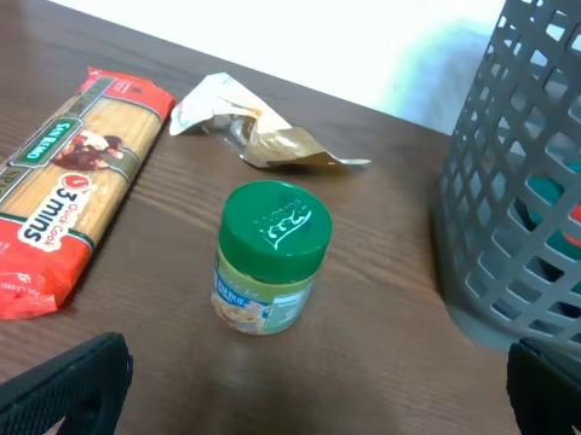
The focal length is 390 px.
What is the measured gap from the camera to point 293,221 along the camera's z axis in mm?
232

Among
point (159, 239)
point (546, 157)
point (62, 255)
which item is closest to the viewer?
point (546, 157)

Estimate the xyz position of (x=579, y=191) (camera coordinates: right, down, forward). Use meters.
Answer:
(0.151, -0.014, 0.194)

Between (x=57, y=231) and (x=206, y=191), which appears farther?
(x=206, y=191)

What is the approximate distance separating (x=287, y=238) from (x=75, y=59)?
0.436 metres

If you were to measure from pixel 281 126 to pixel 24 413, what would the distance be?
1.169 ft

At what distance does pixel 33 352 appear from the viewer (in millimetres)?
230

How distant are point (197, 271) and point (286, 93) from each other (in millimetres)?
357

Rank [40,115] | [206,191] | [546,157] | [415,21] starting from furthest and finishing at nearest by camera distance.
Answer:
1. [415,21]
2. [40,115]
3. [206,191]
4. [546,157]

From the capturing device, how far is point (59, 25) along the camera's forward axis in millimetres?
562

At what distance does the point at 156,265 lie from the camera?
11.55 inches

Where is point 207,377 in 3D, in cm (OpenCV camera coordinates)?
(-4.9, 9.6, 23.8)

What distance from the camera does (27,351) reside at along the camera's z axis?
229 millimetres

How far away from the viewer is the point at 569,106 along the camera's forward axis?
0.193m

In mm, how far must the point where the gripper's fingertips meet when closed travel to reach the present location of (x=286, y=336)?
182

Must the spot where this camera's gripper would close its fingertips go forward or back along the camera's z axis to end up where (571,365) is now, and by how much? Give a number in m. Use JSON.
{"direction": "back", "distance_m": 0.025}

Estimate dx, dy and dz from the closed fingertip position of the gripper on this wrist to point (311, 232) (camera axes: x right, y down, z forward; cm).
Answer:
(0.7, -2.5, 13.5)

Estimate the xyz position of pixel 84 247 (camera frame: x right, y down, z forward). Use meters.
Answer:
(-0.134, 0.019, 0.265)

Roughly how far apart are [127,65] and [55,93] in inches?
4.55

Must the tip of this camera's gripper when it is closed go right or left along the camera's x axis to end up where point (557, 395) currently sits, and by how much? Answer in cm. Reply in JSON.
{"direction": "right", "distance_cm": 4.5}

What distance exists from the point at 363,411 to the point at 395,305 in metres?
0.096

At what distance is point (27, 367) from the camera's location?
222 mm

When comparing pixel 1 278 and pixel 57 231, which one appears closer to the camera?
pixel 1 278

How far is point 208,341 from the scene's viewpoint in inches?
10.08

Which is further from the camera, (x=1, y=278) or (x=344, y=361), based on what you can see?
(x=344, y=361)

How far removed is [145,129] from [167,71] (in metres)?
0.188

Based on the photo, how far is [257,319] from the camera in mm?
249
